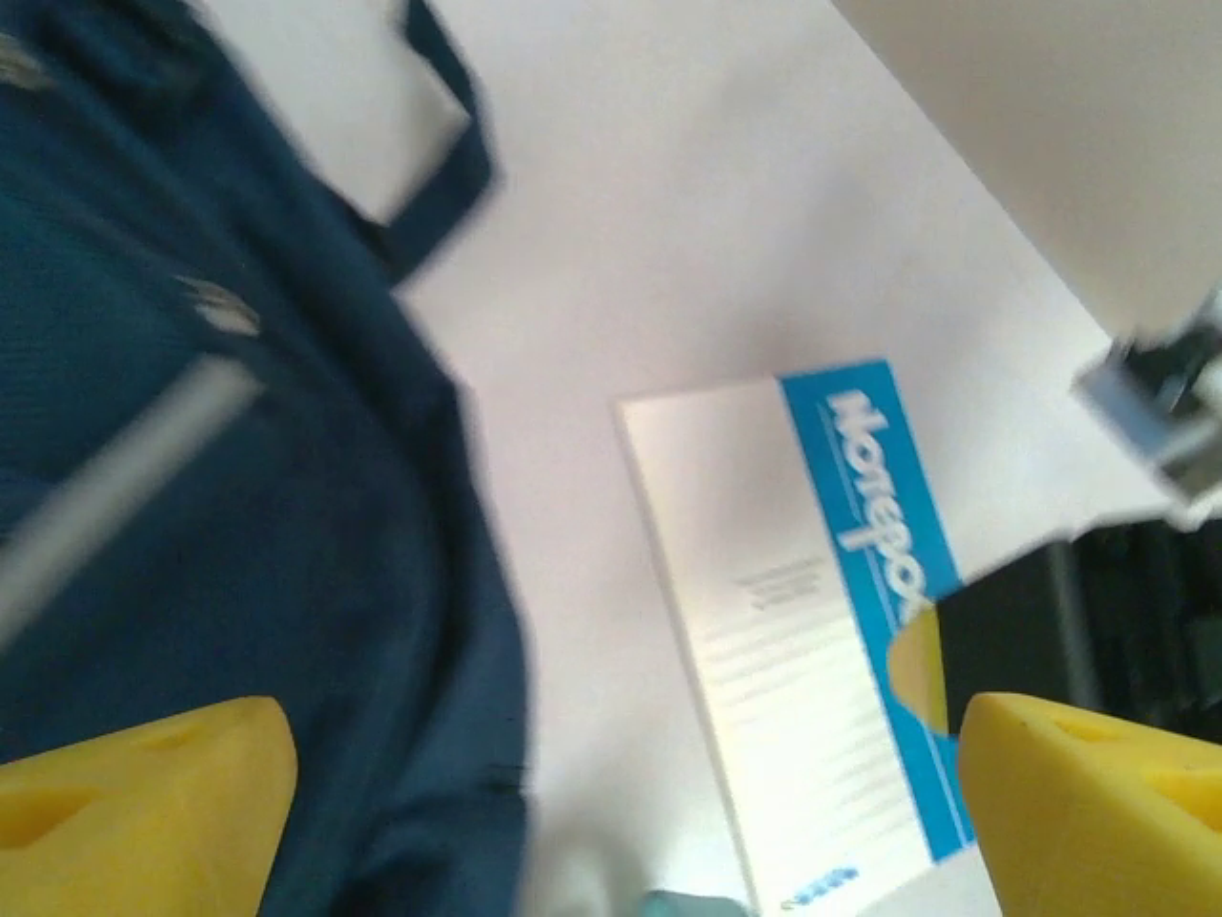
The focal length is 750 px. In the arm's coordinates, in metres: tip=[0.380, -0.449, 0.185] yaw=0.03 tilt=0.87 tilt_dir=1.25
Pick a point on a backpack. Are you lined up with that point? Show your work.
Backpack: at (239, 501)
Going straight down, the gripper lands at: (477, 723)
Error right in the picture: about -0.056 m
Error up in the picture: about 0.044 m
Picture right, in the arm's axes = (cos(yaw), sin(yaw)) = (cos(0.03), sin(0.03)) = (1.000, 0.030)
Picture up, in the arm's axes = (-sin(yaw), cos(yaw)) = (-0.030, 1.000)
Move = error right * picture right + error up * picture up = -0.056 * (1.000, 0.030) + 0.044 * (-0.030, 1.000) = (-0.057, 0.042) m
Goal = tip + move = (0.380, -0.449) + (-0.057, 0.042) = (0.323, -0.407) m
Length of the move = sqrt((-0.057)^2 + 0.042^2) = 0.071 m
Lined up (within 0.02 m)? 0.071 >= 0.02, so no
